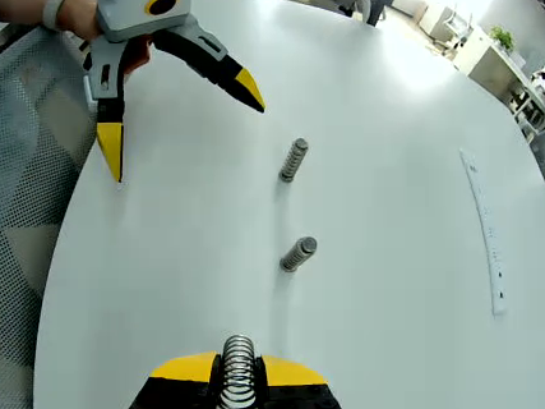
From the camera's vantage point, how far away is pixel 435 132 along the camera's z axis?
16.69 inches

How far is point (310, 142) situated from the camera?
1.078ft

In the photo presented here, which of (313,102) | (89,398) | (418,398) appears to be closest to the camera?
(89,398)

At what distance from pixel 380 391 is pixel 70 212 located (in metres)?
0.369

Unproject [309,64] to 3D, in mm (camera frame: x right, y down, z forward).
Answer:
(70, -238, 418)

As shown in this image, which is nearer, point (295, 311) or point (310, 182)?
point (295, 311)

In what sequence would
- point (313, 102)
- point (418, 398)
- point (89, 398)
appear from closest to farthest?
point (89, 398) → point (418, 398) → point (313, 102)

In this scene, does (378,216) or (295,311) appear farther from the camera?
(378,216)

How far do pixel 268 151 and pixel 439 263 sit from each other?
0.257 metres

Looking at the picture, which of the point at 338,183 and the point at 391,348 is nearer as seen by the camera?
the point at 391,348

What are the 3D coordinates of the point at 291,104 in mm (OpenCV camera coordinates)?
(29, -137, 355)

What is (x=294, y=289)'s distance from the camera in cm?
24.2

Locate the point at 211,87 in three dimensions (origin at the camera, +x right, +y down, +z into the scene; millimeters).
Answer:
(-78, -161, 340)

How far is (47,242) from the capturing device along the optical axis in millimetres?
228

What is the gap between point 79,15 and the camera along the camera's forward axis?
155 millimetres

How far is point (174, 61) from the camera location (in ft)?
1.168

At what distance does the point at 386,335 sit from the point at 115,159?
11.78 inches

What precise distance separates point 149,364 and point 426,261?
0.321 m

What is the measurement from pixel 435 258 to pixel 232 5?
628 millimetres

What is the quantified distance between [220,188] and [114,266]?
129mm

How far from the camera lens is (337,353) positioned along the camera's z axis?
22.3 centimetres

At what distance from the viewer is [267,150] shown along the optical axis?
307mm

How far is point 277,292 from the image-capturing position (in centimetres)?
23.7
